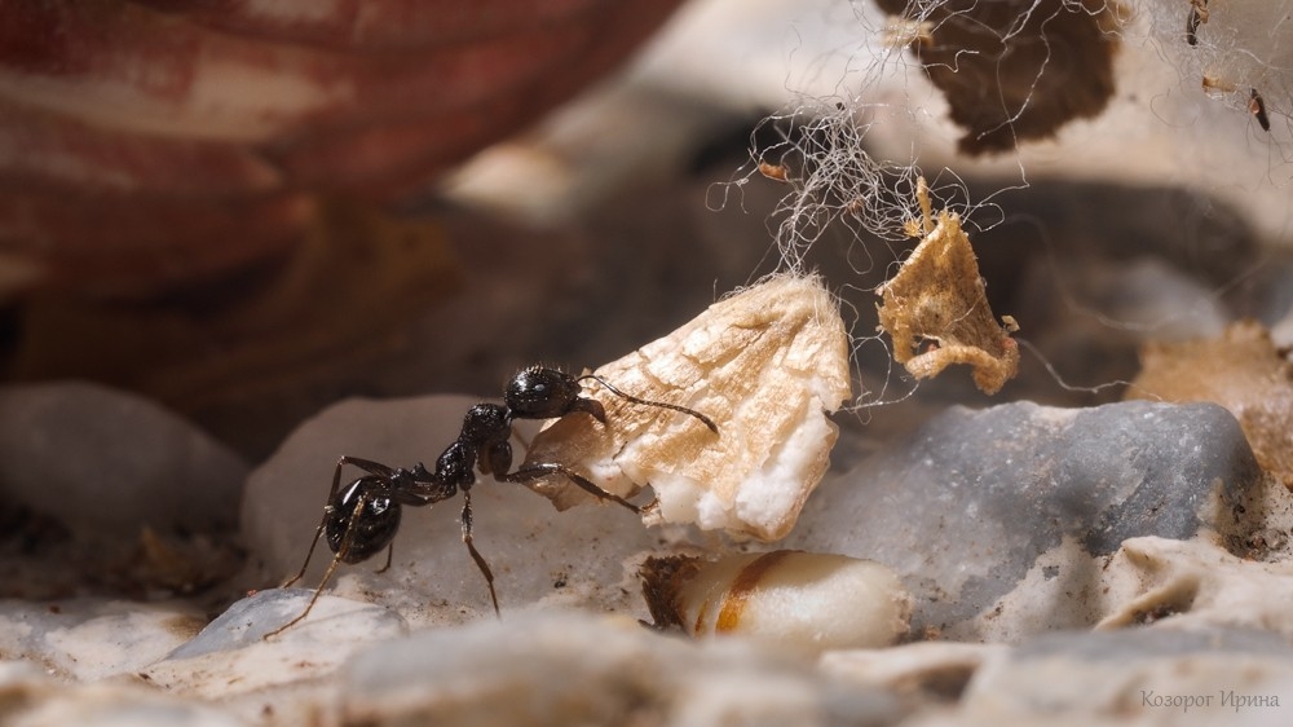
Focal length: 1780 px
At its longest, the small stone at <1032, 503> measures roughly 1 cm.
